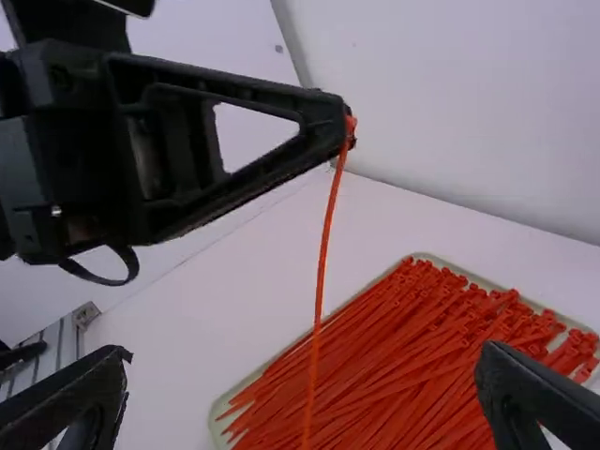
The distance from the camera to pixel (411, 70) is 0.589 metres.
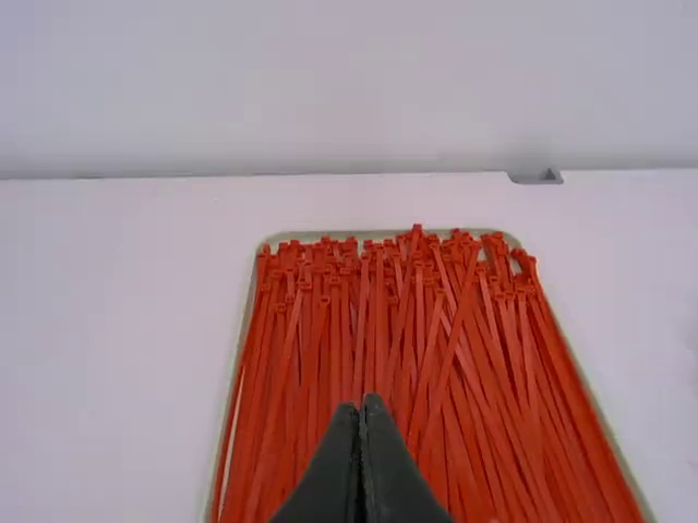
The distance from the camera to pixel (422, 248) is 0.408 metres.
